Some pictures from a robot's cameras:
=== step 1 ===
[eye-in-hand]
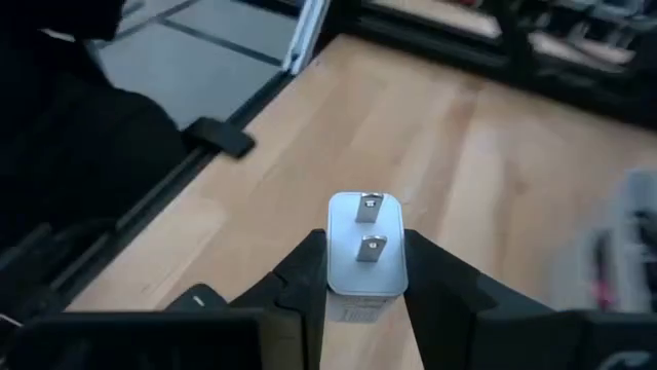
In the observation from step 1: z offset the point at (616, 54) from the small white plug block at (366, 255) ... 314 millimeters
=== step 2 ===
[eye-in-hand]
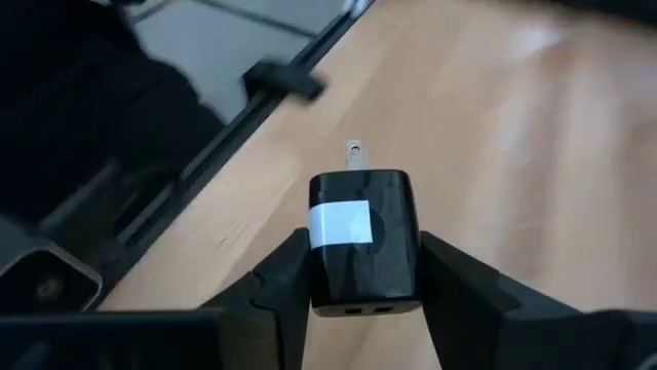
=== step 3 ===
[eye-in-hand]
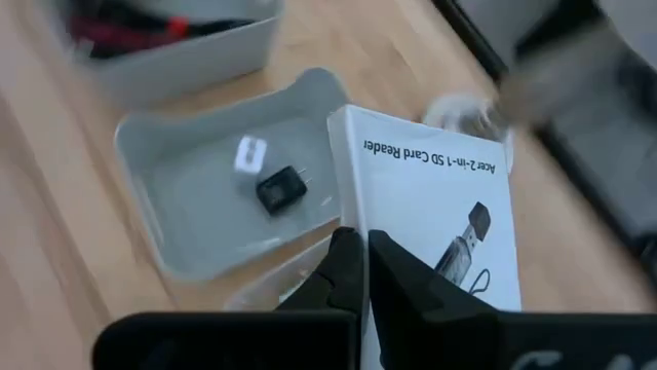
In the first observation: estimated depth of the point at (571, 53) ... 401 millimeters
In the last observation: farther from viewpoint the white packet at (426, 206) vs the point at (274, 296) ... the point at (274, 296)
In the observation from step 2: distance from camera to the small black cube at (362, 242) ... 86 millimeters
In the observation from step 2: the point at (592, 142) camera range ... 223 millimeters
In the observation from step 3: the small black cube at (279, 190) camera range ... 316 millimeters
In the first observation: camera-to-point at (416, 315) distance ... 86 millimeters
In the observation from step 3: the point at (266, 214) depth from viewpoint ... 332 millimeters
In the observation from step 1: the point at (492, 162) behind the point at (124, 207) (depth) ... 63 millimeters
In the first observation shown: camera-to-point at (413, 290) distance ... 87 millimeters
